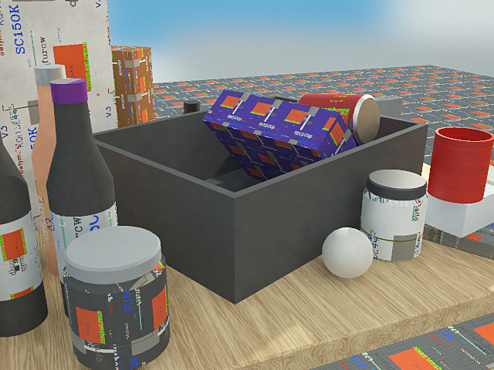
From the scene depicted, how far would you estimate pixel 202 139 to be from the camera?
0.833 metres

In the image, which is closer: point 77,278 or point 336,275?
point 77,278

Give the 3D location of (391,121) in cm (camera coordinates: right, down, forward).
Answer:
(22.2, -9.8, 78.4)

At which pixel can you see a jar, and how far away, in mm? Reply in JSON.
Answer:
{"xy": [116, 297], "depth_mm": 404}

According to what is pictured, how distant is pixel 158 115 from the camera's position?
3856mm

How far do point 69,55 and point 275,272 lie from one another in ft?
1.257

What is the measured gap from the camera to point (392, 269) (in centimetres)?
59.9

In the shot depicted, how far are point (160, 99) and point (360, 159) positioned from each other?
12.795 feet

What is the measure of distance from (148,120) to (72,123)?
0.379 metres

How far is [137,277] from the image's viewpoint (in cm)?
41.0

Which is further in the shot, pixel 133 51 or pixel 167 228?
pixel 133 51

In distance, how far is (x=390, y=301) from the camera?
0.539 metres

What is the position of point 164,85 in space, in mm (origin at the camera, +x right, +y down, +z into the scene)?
(-799, -964, 4975)

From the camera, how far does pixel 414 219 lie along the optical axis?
0.589 metres

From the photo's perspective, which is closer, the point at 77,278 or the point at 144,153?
the point at 77,278

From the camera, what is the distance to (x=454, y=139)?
595 mm

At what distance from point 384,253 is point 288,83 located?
4.657 m

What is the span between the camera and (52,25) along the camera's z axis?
2.084 ft

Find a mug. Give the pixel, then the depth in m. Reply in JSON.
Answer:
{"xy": [460, 164], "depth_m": 0.600}
